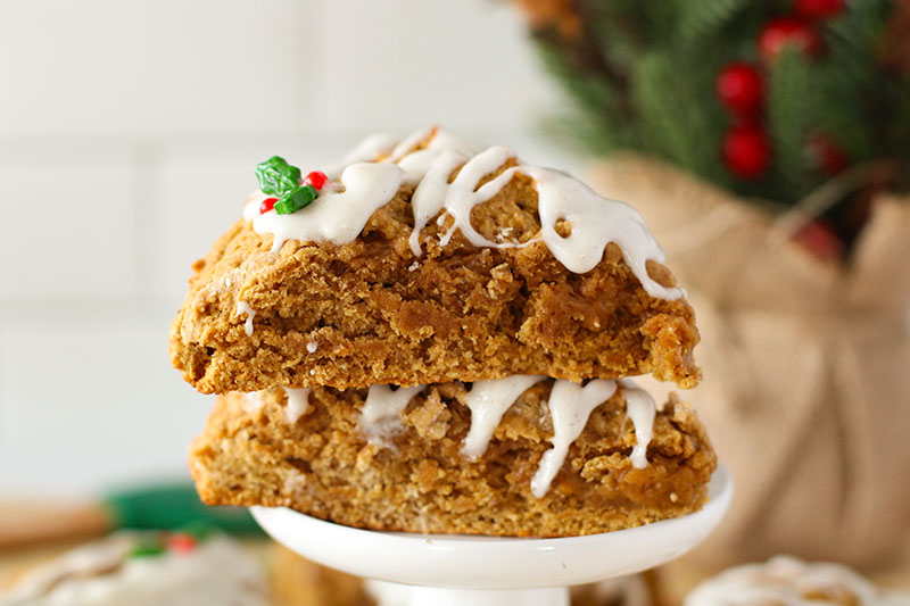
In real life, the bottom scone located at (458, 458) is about 0.104 m long.
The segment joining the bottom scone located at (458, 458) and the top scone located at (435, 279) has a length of 0.040 m.
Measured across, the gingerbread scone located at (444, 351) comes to 0.100 m.
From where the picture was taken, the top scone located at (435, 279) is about 0.307 m away.
